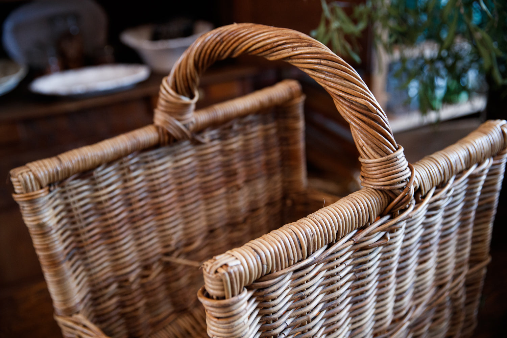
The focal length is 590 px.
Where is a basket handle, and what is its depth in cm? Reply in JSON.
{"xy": [312, 64], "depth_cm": 74.1}
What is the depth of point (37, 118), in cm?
126.8
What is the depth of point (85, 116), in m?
1.311
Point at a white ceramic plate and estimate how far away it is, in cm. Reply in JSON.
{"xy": [90, 80], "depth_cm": 142.5}
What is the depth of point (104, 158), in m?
0.830
